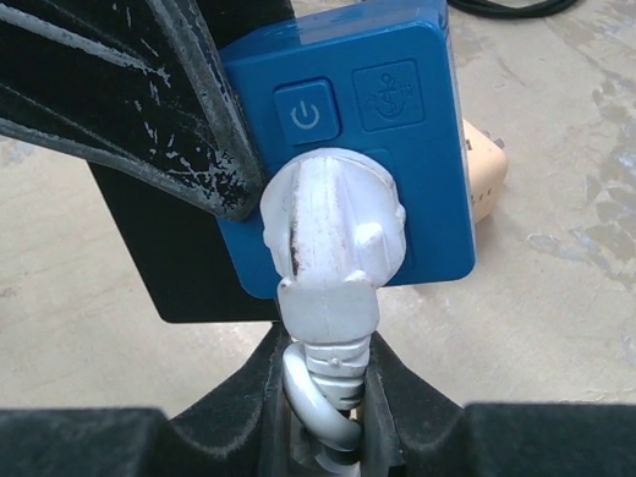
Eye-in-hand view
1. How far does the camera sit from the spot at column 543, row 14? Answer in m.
0.418 m
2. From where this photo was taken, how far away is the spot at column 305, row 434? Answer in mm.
114 mm
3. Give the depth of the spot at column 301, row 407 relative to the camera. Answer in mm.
106 mm
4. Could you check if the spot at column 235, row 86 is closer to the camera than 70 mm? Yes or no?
no
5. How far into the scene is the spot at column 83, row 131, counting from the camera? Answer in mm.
108 mm
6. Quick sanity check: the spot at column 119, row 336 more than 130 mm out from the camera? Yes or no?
yes
